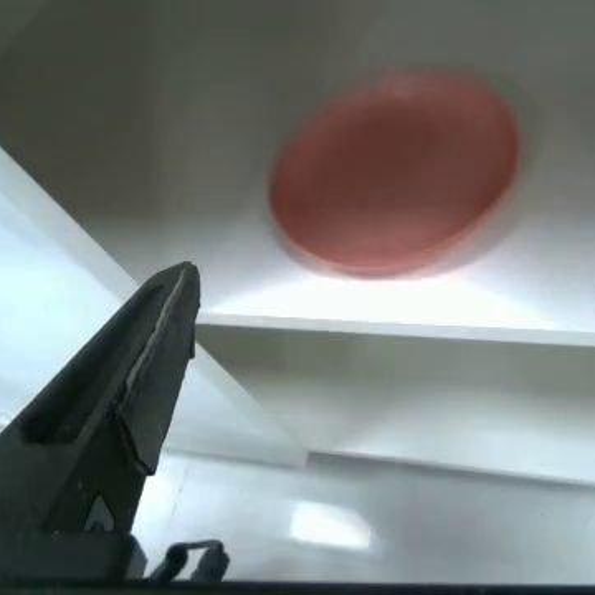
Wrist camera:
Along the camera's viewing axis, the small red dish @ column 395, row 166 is 37.6 cm out.
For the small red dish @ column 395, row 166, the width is 17.0 cm.
